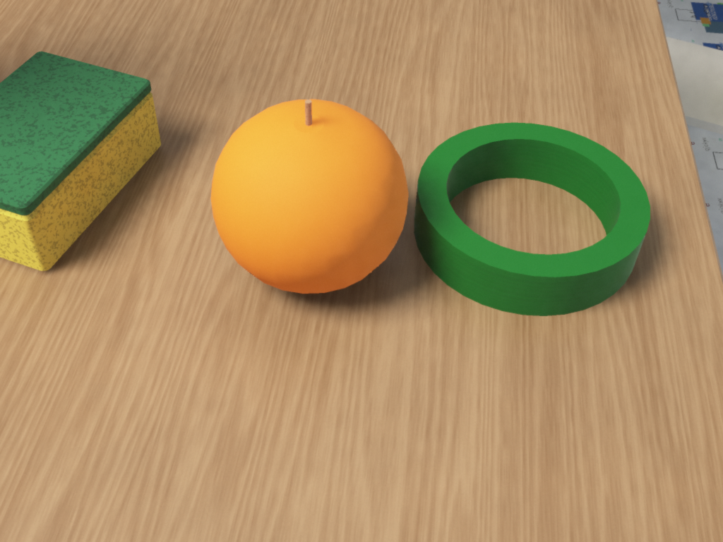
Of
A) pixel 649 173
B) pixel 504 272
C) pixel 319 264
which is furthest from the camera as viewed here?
pixel 649 173

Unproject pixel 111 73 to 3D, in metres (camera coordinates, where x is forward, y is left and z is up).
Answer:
(0.405, 0.117, 0.093)

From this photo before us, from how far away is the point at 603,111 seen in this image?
1.512 feet

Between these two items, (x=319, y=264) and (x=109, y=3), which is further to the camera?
(x=109, y=3)

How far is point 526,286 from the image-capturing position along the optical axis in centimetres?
34.8

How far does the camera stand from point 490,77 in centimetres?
48.0

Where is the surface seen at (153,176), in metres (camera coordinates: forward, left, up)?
(0.415, 0.100, 0.046)

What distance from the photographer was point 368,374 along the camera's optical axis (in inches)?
13.28

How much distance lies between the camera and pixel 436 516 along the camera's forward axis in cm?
29.7

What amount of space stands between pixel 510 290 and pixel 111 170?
0.187 metres

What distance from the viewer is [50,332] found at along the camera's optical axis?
1.139ft

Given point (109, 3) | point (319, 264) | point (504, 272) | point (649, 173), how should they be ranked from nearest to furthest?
point (319, 264) < point (504, 272) < point (649, 173) < point (109, 3)

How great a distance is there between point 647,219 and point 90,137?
0.242 meters

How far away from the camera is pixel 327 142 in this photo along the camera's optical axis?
1.051 ft

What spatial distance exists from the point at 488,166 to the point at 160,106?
17.6 cm

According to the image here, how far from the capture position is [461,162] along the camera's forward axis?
1.301 ft

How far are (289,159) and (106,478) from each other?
0.131 metres

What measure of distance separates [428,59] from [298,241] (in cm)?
21.4

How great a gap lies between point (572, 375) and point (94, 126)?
229mm

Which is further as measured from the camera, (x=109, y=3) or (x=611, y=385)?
(x=109, y=3)

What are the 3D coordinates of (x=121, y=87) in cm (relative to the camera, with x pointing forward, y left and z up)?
(39.7, 11.1, 8.5)

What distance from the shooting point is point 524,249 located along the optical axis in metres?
0.387

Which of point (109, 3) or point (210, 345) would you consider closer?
point (210, 345)
